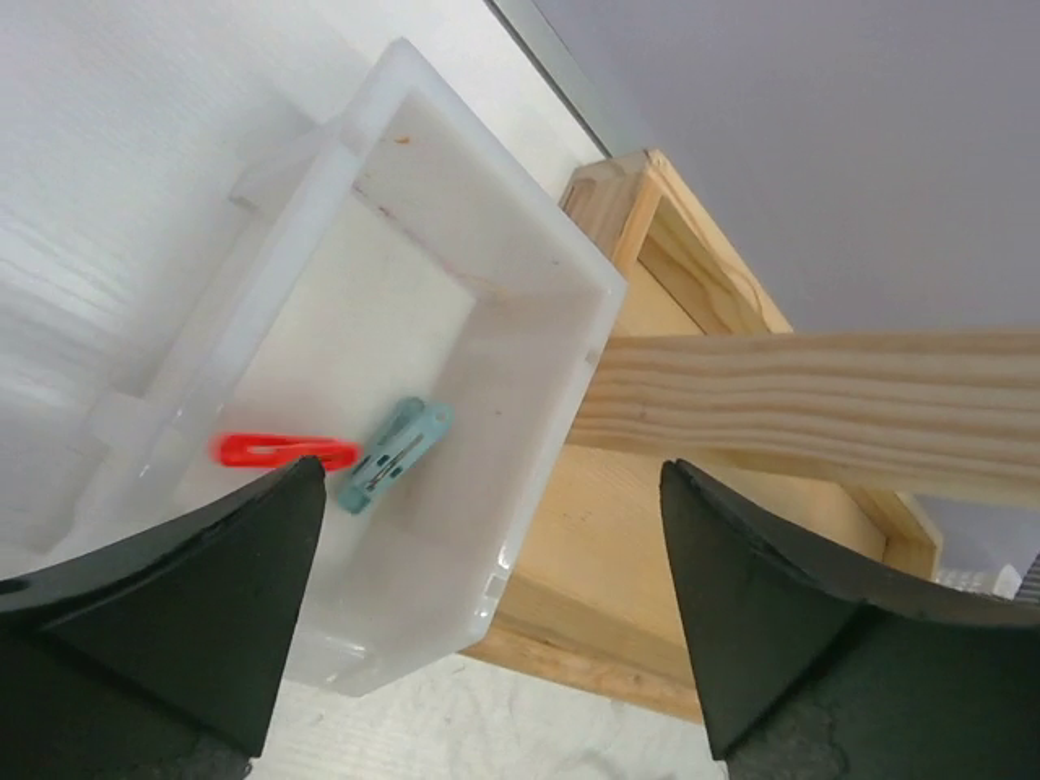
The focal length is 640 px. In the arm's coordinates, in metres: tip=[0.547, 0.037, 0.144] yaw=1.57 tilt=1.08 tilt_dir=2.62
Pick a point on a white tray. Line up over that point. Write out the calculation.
White tray: at (489, 228)
Spot straight below the gripper: (295, 440)
Gap right in the image ≈ 0.052 m
Gap up in the image ≈ 0.077 m
Image right, in the arm's axes = (cos(yaw), sin(yaw)) = (cos(1.57), sin(1.57)) = (0.001, 1.000)
Image up, in the arm's axes = (-sin(yaw), cos(yaw)) = (-1.000, 0.001)
Move = gap right × image right + gap up × image up = 0.052 × (0.001, 1.000) + 0.077 × (-1.000, 0.001) = (-0.077, 0.052) m
Target = tip + move = (0.547, 0.037) + (-0.077, 0.052) = (0.470, 0.089) m
Length of the move = √((-0.077)² + 0.052²) = 0.093 m
Lined up to begin with (within 0.02 m)? 0.093 ≥ 0.02, so no
